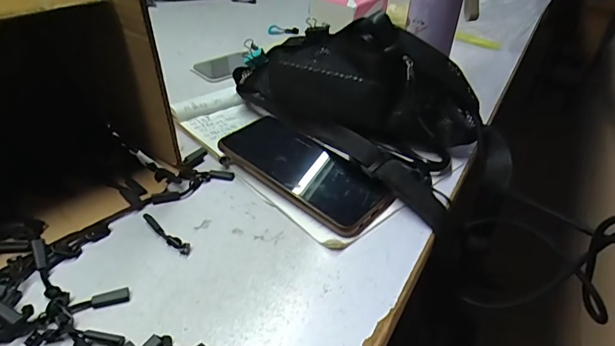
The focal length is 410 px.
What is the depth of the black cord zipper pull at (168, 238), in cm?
33.5
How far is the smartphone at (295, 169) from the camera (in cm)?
38.8
